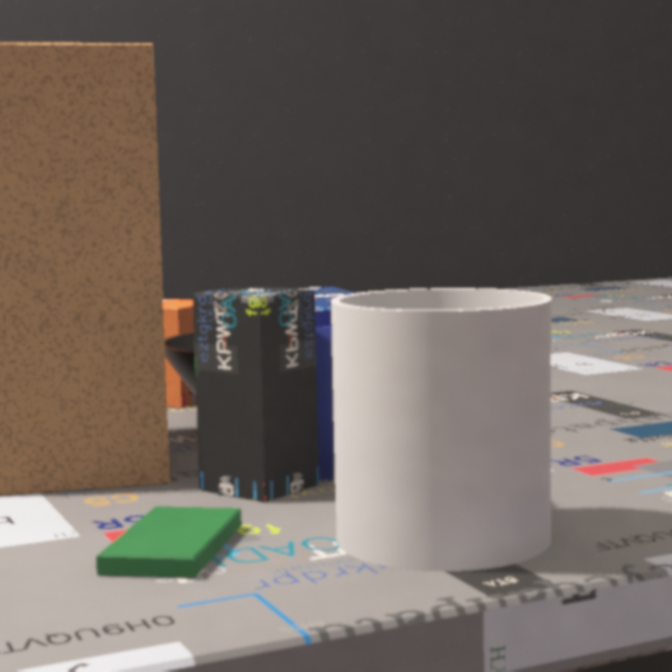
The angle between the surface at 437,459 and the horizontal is 90 deg.
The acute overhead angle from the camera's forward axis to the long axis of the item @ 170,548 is 10 deg.
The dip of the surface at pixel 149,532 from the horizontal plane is 0 deg.
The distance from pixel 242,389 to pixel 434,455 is 13 cm.
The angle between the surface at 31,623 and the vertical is 90 deg.
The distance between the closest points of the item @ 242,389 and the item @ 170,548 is 4 cm.
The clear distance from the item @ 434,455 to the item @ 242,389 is 4 cm.
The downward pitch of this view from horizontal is 7 deg.
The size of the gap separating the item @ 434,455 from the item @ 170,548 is 4 cm.
